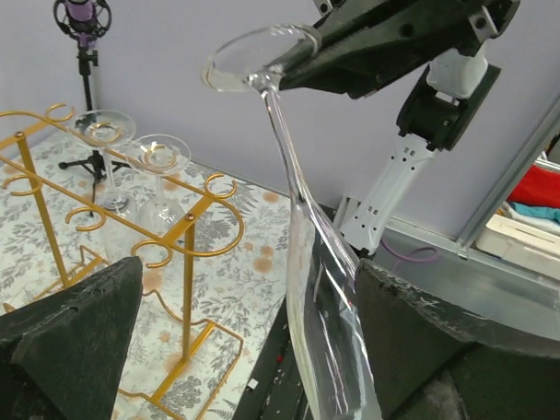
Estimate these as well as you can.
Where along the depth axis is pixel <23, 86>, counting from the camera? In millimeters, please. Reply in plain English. Pixel <23, 86> is at a depth of 842 millimeters.
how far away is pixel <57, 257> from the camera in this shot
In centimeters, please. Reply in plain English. From the lens, pixel <57, 257> is about 55.7 centimeters away.
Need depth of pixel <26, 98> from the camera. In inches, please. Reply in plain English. Looking through the camera, pixel <26, 98> is about 34.0 inches away.
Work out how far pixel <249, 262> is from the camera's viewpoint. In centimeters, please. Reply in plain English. In this image, the depth of pixel <249, 262> is roughly 78.7 centimeters.
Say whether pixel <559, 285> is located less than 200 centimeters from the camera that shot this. yes
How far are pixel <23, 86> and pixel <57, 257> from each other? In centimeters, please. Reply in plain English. Between pixel <23, 86> and pixel <57, 257>, the distance is 51.3 centimeters.
